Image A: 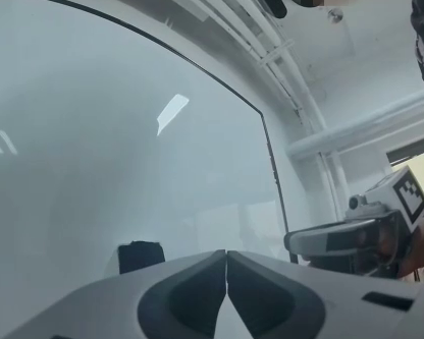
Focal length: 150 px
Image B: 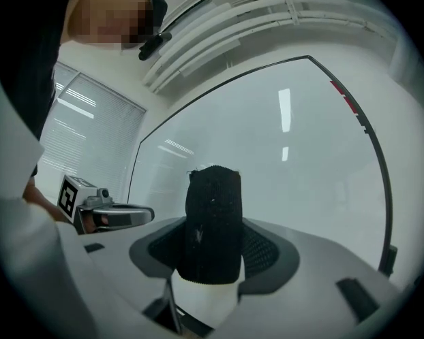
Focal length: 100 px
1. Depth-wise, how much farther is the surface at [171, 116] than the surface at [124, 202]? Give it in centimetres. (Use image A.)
10.6 cm
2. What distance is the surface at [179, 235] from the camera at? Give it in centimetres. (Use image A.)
24.0 cm
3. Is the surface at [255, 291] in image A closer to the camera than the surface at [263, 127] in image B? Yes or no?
Yes
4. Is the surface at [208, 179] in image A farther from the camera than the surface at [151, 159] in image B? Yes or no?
No
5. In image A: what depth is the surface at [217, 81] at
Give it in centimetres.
47.9 cm
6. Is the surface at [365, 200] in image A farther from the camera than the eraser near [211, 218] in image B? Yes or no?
Yes
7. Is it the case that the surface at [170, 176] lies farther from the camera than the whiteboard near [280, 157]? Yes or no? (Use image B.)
Yes
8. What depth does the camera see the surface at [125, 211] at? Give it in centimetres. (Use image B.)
12.6 cm
